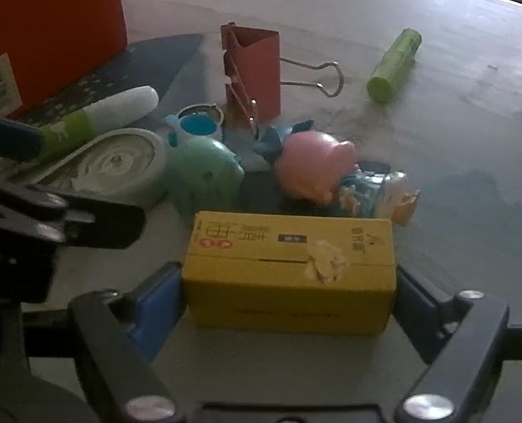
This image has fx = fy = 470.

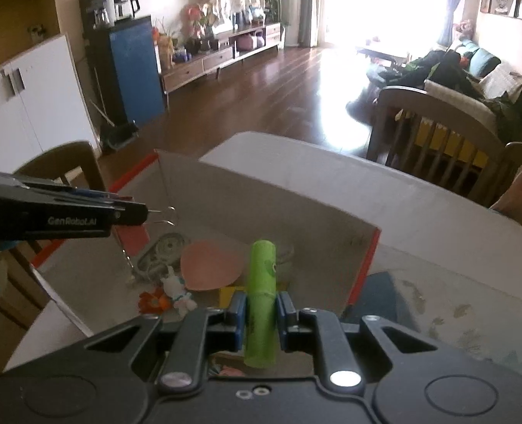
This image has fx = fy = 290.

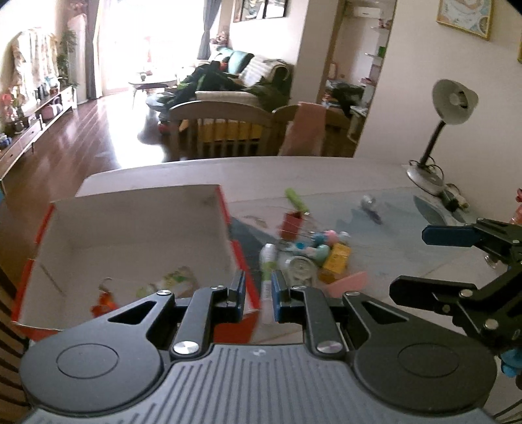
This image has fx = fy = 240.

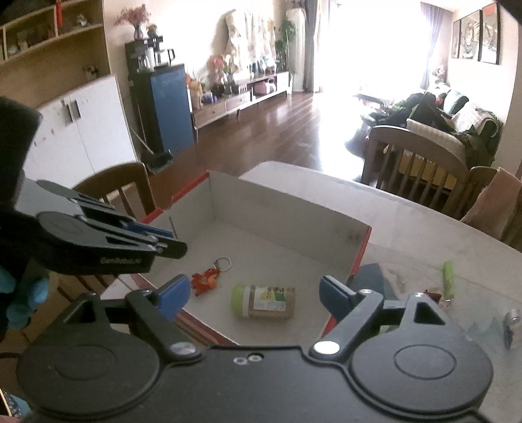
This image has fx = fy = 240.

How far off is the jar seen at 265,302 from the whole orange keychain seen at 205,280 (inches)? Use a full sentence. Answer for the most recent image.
The segment joining the whole orange keychain seen at 205,280 and the jar seen at 265,302 has a length of 4.3 inches.
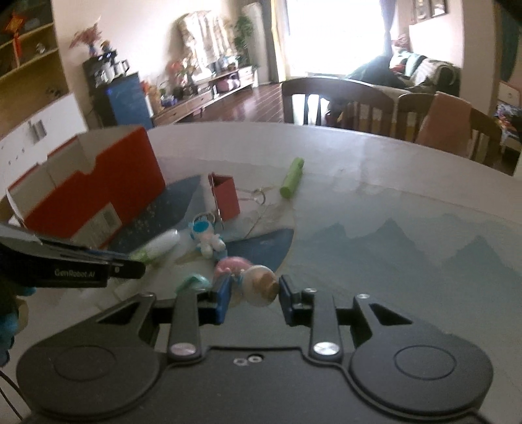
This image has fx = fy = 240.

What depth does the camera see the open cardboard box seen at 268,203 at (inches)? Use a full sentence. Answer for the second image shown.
The open cardboard box seen at 268,203 appears at a camera distance of 12.2 inches.
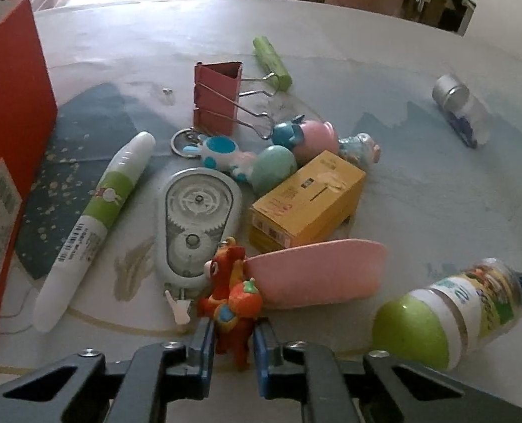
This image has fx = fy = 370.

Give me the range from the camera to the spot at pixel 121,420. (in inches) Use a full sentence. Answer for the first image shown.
Measured from the camera, the spot at pixel 121,420 is 2.3 inches away.
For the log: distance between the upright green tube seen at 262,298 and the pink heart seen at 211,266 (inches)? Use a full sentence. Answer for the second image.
The Euclidean distance from the upright green tube seen at 262,298 to the pink heart seen at 211,266 measures 8.1 inches.
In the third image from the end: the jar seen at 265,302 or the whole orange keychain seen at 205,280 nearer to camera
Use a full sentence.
Of the jar seen at 265,302 and the whole orange keychain seen at 205,280, the camera is closer to the jar.
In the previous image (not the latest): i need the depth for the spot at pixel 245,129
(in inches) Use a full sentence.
The camera is separated from the spot at pixel 245,129 by 20.1 inches.
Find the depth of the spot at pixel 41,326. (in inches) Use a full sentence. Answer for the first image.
The spot at pixel 41,326 is at a depth of 3.6 inches.
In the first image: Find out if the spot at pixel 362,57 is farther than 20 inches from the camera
No.
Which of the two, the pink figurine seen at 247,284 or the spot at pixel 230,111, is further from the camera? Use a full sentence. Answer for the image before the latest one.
Checking the pink figurine seen at 247,284 against the spot at pixel 230,111, the farther from the camera turns out to be the spot at pixel 230,111.
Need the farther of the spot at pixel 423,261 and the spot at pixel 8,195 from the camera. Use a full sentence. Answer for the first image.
Depth comparison of the spot at pixel 423,261 and the spot at pixel 8,195: the farther is the spot at pixel 423,261.
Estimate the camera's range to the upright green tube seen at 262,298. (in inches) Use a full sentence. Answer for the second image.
Measured from the camera, the upright green tube seen at 262,298 is 5.1 inches away.
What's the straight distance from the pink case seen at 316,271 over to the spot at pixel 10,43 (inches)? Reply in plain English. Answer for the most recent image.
Straight-line distance, the pink case seen at 316,271 to the spot at pixel 10,43: 8.6 inches.
